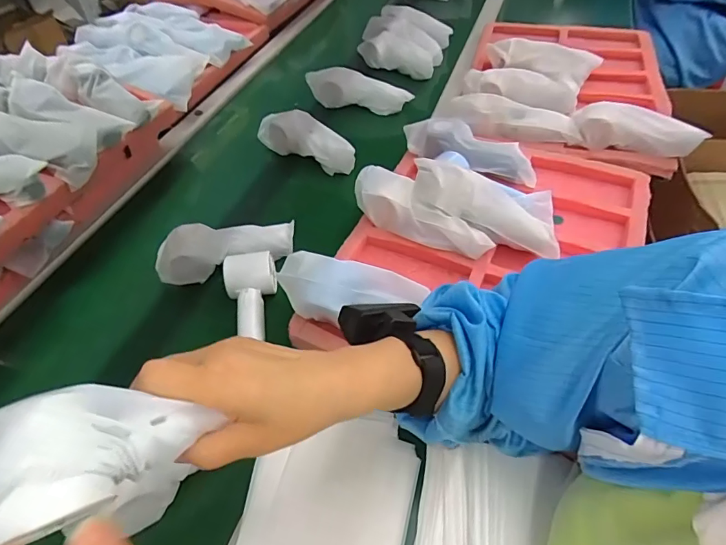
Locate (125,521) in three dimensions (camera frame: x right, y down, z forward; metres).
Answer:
(-0.208, 0.217, 0.384)

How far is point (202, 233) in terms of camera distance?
55.2 cm

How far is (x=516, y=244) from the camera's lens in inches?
20.86

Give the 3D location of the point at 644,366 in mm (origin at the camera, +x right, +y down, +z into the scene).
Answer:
(130, 44, 209)

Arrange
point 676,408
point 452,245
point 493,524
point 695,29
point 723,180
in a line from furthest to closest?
point 695,29 → point 723,180 → point 452,245 → point 493,524 → point 676,408

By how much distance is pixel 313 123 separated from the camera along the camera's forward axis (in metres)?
0.715

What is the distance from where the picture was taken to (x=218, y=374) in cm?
25.5

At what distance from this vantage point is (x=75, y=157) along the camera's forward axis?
0.566 m

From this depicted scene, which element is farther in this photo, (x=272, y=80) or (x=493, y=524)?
(x=272, y=80)

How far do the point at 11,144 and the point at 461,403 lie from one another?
0.639m

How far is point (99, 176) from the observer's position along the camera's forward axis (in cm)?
65.0

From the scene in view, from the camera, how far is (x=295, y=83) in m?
1.220

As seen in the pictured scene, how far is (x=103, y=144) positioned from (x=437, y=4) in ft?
3.099

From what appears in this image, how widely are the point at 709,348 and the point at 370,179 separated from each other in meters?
0.428

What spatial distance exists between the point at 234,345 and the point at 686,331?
0.787 feet

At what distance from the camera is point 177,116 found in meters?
0.803

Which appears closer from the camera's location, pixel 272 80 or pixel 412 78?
pixel 412 78

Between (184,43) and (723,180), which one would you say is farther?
(723,180)

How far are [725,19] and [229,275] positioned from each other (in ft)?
4.754

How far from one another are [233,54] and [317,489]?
0.860 m

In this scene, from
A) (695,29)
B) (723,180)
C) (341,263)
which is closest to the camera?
(341,263)

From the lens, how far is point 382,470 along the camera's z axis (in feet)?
1.365

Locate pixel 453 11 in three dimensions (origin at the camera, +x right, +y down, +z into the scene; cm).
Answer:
(24.1, -69.7, 119.6)
